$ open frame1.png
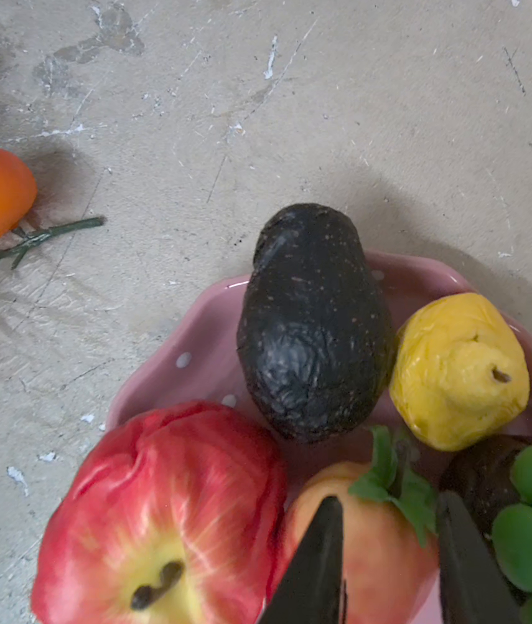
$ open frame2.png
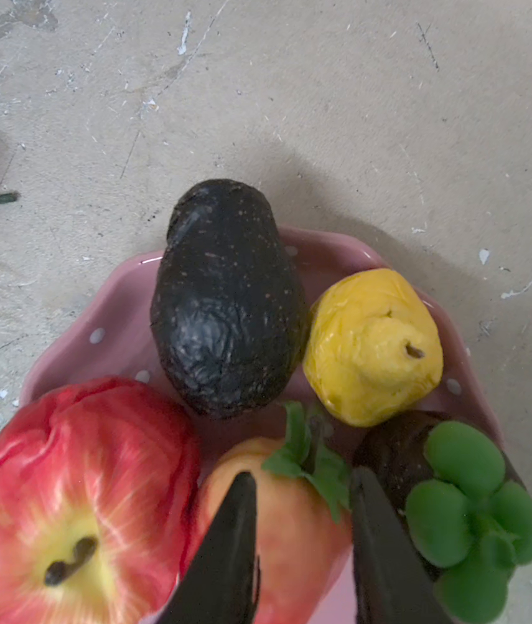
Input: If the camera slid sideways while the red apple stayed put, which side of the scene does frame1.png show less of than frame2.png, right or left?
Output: right
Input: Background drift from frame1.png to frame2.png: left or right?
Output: left
